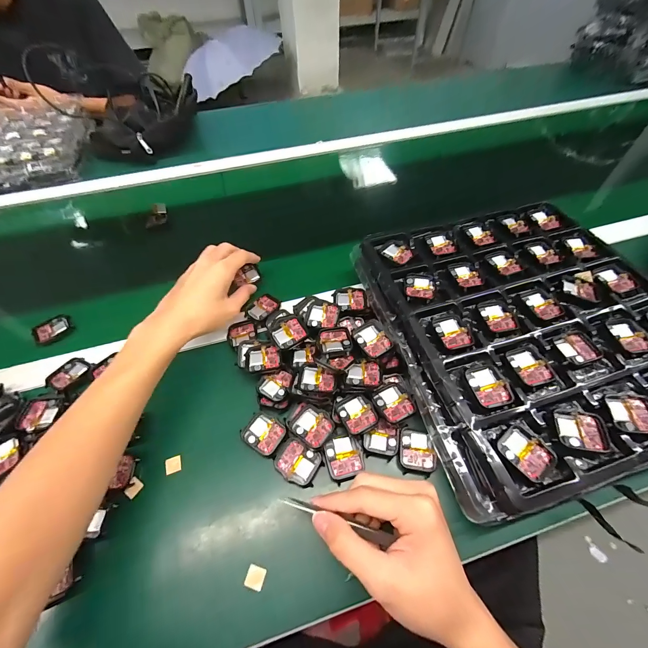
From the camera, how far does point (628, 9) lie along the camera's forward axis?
34.80 inches

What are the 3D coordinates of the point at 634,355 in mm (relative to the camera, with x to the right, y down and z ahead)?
(322, 33, 322)

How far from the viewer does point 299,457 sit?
0.33 meters

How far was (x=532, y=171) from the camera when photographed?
1.26 meters

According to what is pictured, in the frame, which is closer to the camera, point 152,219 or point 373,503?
point 373,503

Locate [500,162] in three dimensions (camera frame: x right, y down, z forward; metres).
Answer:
(0.767, -0.702, 1.354)

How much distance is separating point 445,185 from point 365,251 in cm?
153.7

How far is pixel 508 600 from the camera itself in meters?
0.42

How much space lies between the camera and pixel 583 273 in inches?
15.04

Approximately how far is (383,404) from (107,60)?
1.22 metres

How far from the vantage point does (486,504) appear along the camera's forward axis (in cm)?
26.9

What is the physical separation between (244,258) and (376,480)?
30.5cm

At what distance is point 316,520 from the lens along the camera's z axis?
254mm

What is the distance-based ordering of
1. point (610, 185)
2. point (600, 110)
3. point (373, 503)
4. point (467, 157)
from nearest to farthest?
point (373, 503) < point (600, 110) < point (610, 185) < point (467, 157)

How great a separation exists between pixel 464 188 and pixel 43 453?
1.81 metres

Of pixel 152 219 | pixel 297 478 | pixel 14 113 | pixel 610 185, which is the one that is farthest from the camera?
pixel 610 185

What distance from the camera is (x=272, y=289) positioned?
1.668ft

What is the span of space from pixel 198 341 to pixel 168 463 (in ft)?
0.52

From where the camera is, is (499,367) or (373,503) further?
(499,367)

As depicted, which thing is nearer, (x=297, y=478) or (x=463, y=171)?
(x=297, y=478)

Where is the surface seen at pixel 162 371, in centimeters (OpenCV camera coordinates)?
(-17.0, 5.0, 32.7)

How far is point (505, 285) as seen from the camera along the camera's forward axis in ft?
1.23

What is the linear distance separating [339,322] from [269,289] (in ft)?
0.55
